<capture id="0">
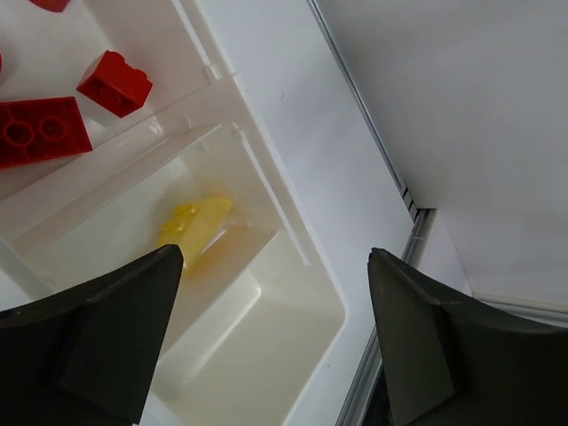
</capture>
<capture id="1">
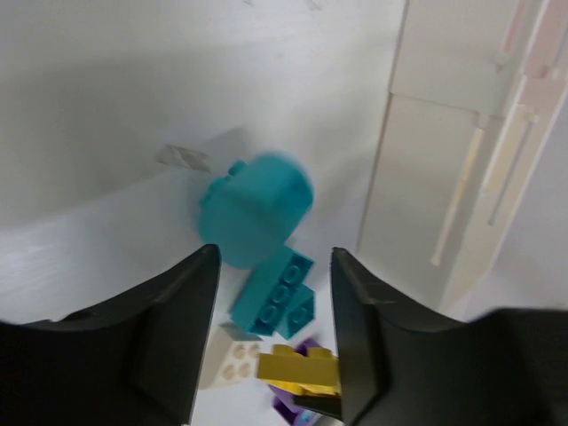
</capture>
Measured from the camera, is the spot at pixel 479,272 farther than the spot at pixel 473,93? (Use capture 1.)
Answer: yes
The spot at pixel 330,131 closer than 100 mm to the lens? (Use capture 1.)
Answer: no
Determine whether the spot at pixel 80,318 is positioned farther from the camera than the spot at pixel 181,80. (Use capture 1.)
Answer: no
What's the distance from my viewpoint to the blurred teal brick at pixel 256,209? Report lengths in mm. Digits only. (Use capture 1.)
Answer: 164
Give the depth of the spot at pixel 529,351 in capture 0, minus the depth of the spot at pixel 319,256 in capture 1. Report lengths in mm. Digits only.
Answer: -251
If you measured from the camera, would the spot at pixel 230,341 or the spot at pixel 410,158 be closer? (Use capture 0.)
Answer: spot at pixel 230,341
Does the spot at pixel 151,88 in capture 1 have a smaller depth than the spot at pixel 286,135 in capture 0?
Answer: yes
